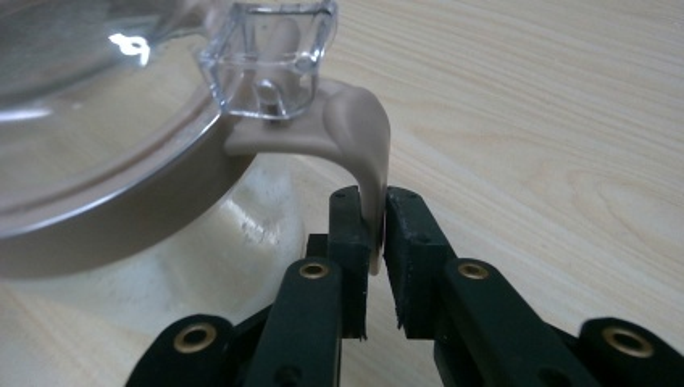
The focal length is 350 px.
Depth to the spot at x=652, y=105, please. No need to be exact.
7 inches

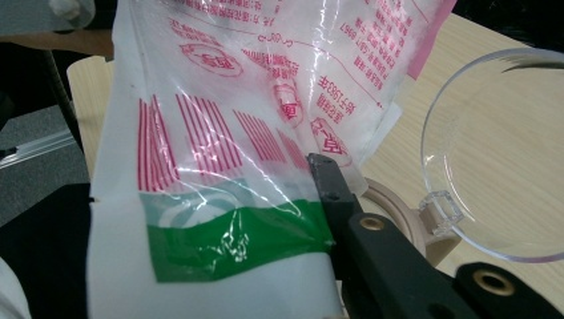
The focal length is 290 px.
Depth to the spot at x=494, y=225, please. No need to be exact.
10 inches

